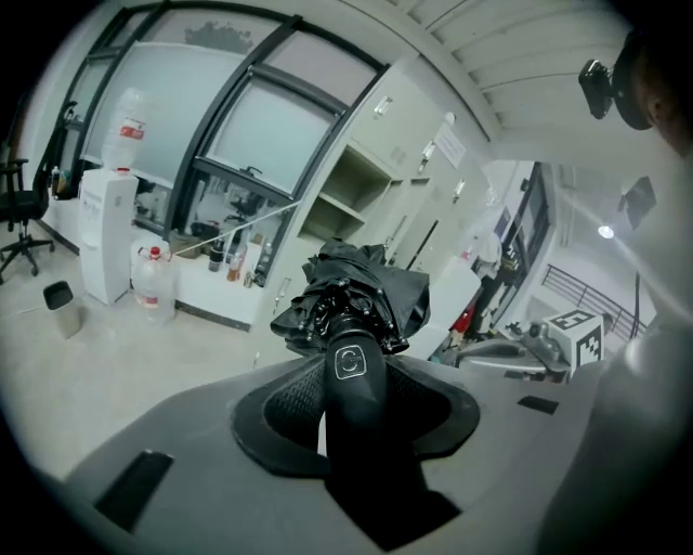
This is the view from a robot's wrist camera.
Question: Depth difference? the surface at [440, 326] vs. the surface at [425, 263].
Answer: Around 30.1 cm, I think.

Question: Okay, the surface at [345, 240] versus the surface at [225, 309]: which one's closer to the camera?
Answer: I'd say the surface at [345, 240].

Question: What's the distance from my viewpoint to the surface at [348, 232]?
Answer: Looks like 88.6 cm.

